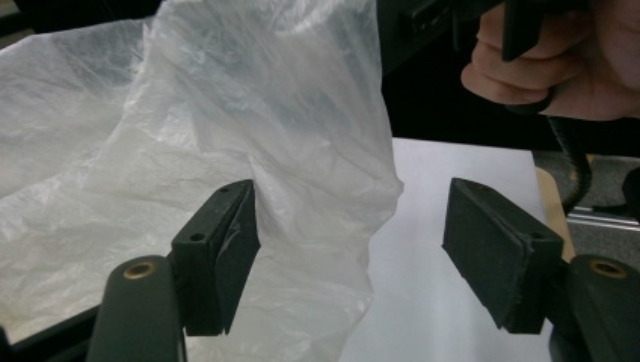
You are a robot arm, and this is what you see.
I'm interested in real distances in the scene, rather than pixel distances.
What distance is there between point (396, 328) and point (596, 35)? Reply in plain English. -> It's about 20.0 cm.
How far away does point (596, 35) sit from the point where this was shot? Reply in plain English. -> Roughly 14.8 cm.
Is point (473, 297) nearer to the camera than point (443, 186), or the other way round? Reply in plain English. -> Point (473, 297), I think.
Camera distance of point (396, 328)? Reply in plain English. -> Around 22.8 cm.
Any idea how far point (536, 101) is from point (443, 186)? Reply in plain English. -> Around 16.4 cm.
